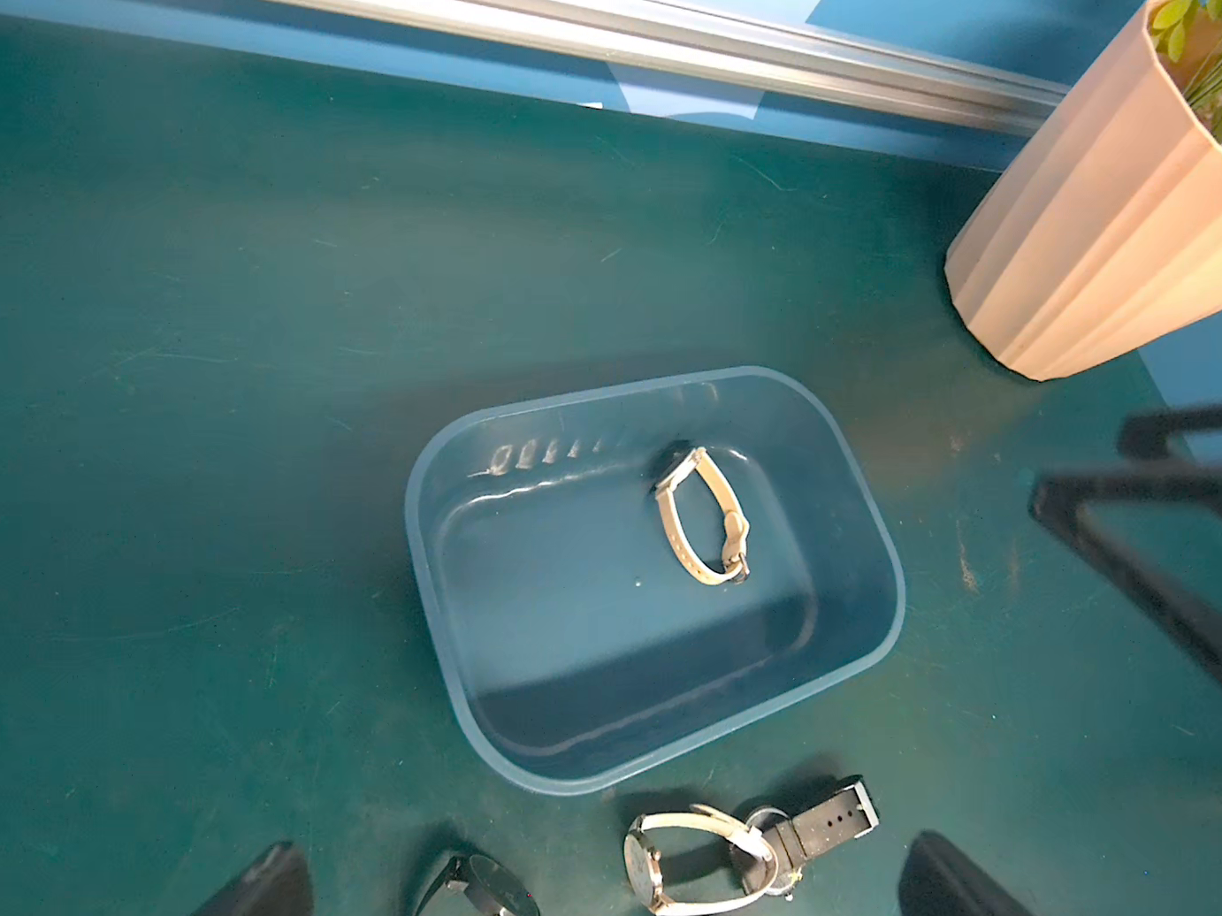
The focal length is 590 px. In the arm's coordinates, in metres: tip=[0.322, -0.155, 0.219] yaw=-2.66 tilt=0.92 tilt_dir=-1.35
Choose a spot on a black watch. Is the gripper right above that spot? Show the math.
Black watch: pixel (471, 874)
Going straight down, the gripper lands at: (466, 795)
Error right in the picture ~ 0.002 m
Error up in the picture ~ -0.027 m
Picture right, in the arm's axes = (cos(yaw), sin(yaw)) = (cos(-2.66), sin(-2.66)) = (-0.886, -0.463)
Picture up, in the arm's axes = (-sin(yaw), cos(yaw)) = (0.463, -0.886)
Move = error right * picture right + error up * picture up = 0.002 * (-0.886, -0.463) + (-0.027) * (0.463, -0.886) = (-0.014, 0.023) m
Goal = tip + move = (0.322, -0.155) + (-0.014, 0.023) = (0.308, -0.132) m
Distance to move = sqrt((-0.014)**2 + 0.023**2) = 0.027 m
Lined up (within 0.02 m)? 0.027 >= 0.02, so no
